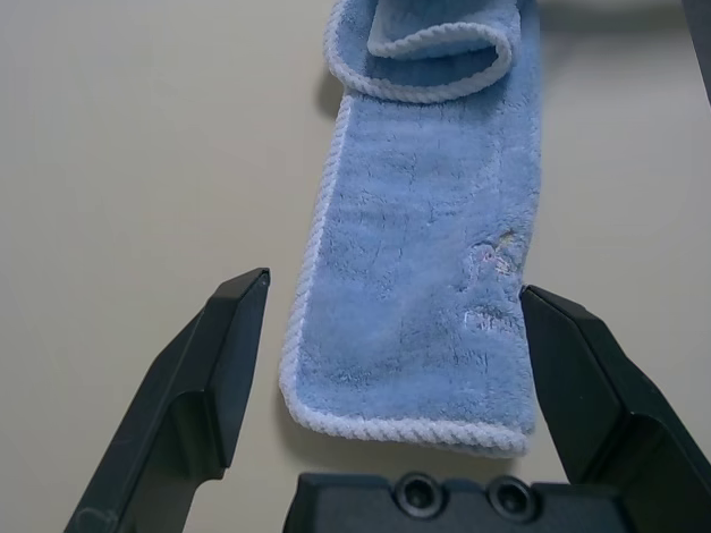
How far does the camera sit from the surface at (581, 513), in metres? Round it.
~0.06 m

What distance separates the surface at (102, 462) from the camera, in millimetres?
~66 mm

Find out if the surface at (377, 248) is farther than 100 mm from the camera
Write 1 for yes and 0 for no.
1

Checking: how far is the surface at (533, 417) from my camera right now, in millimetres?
~157 mm

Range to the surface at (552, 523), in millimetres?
~59 mm

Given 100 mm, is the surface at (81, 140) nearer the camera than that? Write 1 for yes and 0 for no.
0

